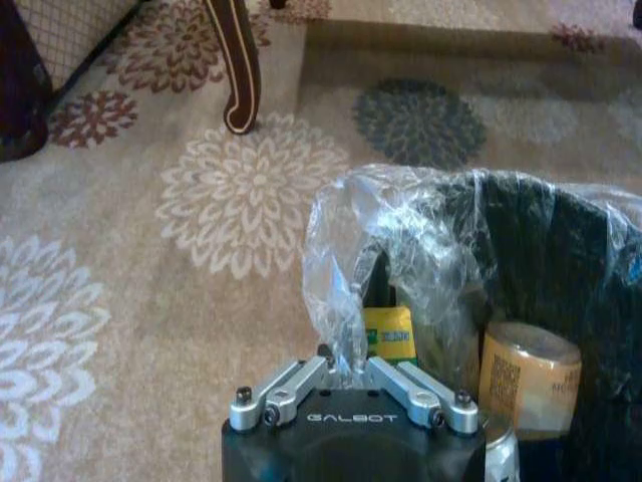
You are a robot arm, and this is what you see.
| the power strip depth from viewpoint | Power strip not found. |
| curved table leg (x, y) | (x=239, y=69) |
